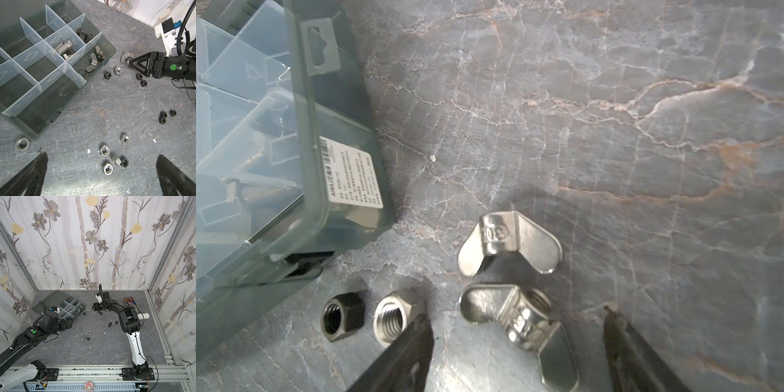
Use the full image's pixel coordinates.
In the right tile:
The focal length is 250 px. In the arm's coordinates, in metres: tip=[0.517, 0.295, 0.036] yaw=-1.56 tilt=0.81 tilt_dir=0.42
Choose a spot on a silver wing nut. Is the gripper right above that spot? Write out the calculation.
Silver wing nut: pixel (523, 320)
Spot straight below the gripper: (516, 326)
Offset right in the image ≈ 0.003 m
Offset up in the image ≈ 0.002 m
Image right, in the arm's axes = (cos(yaw), sin(yaw)) = (cos(-1.56), sin(-1.56)) = (0.011, -1.000)
Image up, in the arm's axes = (-sin(yaw), cos(yaw)) = (1.000, 0.011)
Move = offset right · image right + offset up · image up = 0.003 · (0.011, -1.000) + 0.002 · (1.000, 0.011) = (0.002, -0.003) m
New position = tip + move = (0.517, 0.295) + (0.002, -0.003) = (0.519, 0.292) m
Distance to move = √(0.002² + (-0.003)²) = 0.004 m
Lined up (within 0.02 m)? 0.004 < 0.02, so yes
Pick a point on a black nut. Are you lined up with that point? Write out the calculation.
Black nut: pixel (342, 316)
Spot straight below the gripper: (516, 326)
Offset right in the image ≈ -0.104 m
Offset up in the image ≈ -0.005 m, ignoring height (the point only appears above the landing spot because of the viewpoint)
Image right, in the arm's axes = (cos(yaw), sin(yaw)) = (cos(-1.56), sin(-1.56)) = (0.011, -1.000)
Image up, in the arm's axes = (-sin(yaw), cos(yaw)) = (1.000, 0.011)
Move = offset right · image right + offset up · image up = -0.104 · (0.011, -1.000) + (-0.005) · (1.000, 0.011) = (-0.006, 0.104) m
New position = tip + move = (0.517, 0.295) + (-0.006, 0.104) = (0.511, 0.399) m
Distance to move = √((-0.006)² + 0.104²) = 0.104 m
Lined up (within 0.02 m)? 0.104 ≥ 0.02, so no
